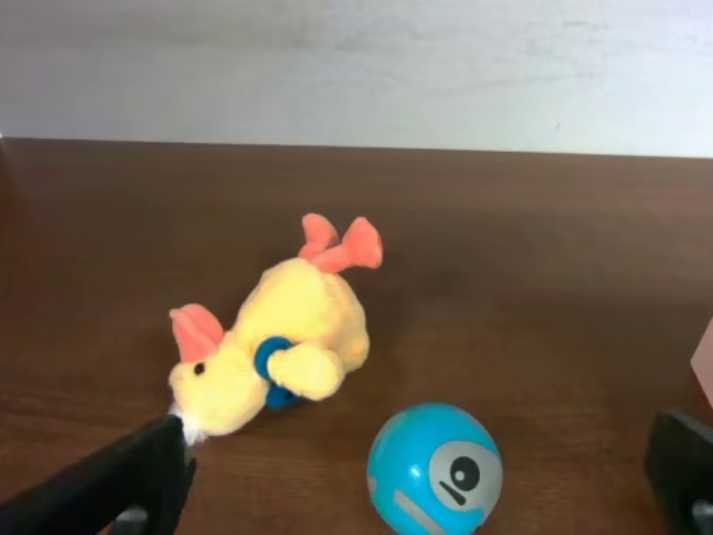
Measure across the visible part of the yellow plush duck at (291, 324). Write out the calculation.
Physical size: about 13.3 cm
Edge pixels: (172, 408), (381, 261)
Size in pixels = sqrt((381 - 172)^2 + (408 - 261)^2) = 256 px
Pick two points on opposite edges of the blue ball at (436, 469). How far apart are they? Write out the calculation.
Physical size: about 5.5 cm
Edge pixels: (367, 469), (501, 469)
Size in pixels = 501 - 367 = 134 px
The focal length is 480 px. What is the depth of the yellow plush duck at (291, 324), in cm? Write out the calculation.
Distance from the camera = focal length * physical size / size in pixels = 480 * 13.3 / 256 = 24.9 cm
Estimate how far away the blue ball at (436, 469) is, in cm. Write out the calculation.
Distance from the camera = focal length * physical size / size in pixels = 480 * 5.5 / 134 = 19.7 cm
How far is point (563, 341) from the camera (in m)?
0.326
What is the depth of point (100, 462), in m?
0.072
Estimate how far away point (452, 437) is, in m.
0.196
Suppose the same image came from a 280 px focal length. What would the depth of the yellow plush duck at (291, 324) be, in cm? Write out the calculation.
Distance from the camera = focal length * physical size / size in pixels = 280 * 13.3 / 256 = 14.5 cm
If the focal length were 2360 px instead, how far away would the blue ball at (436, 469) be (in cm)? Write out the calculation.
Distance from the camera = focal length * physical size / size in pixels = 2360 * 5.5 / 134 = 96.9 cm
